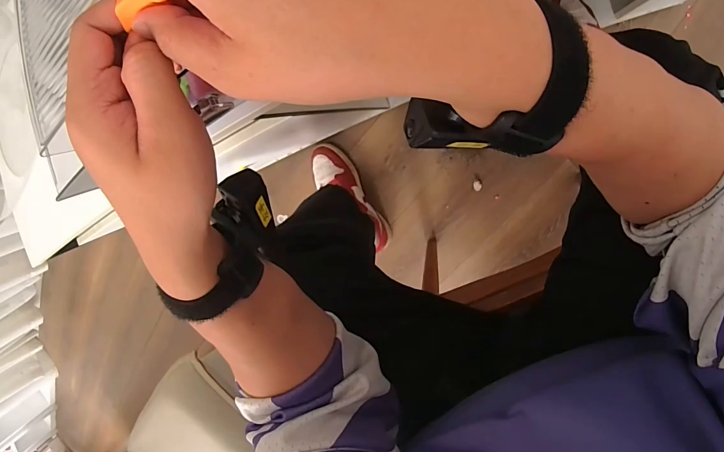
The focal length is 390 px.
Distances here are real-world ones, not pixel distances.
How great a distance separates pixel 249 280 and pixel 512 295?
0.430m

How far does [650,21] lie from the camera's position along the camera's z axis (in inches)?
27.86

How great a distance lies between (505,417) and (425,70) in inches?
11.52

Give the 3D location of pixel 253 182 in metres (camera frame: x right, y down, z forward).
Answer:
(-0.078, -0.030, 0.275)

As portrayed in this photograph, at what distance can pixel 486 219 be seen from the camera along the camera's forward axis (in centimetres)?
97.0

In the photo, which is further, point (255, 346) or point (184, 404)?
point (184, 404)

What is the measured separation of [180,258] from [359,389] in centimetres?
21.5

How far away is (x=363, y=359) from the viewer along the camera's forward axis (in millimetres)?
381

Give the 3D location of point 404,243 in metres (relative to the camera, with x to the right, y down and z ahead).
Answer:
(0.113, 0.048, 1.056)

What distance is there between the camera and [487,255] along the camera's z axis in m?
0.995

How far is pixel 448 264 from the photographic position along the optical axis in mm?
1036

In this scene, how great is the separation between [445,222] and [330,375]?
0.736m

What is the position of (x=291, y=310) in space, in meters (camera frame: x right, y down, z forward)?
(-0.056, 0.068, 0.307)

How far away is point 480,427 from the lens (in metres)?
0.303

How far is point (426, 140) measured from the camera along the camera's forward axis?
0.659ft

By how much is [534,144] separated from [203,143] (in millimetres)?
158

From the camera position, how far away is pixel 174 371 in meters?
0.971

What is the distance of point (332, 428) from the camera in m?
0.309

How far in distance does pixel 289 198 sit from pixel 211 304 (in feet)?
2.961
